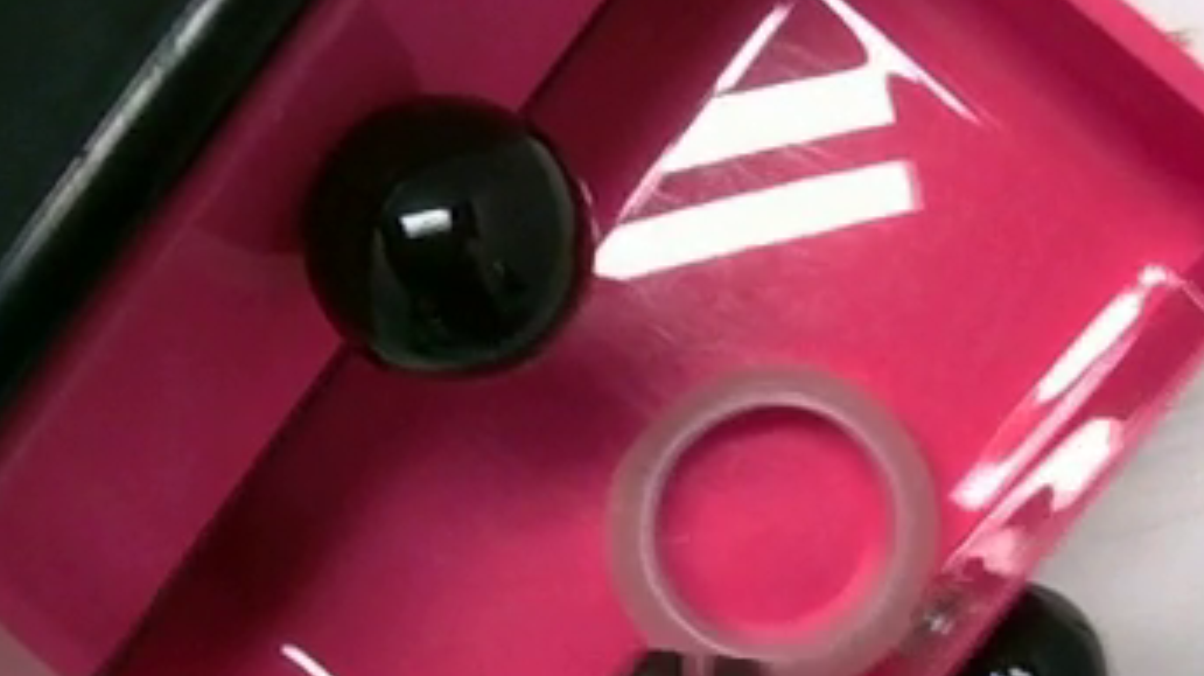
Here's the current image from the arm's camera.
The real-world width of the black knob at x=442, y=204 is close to 2.9 cm.
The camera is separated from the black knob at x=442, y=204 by 14.0 cm.
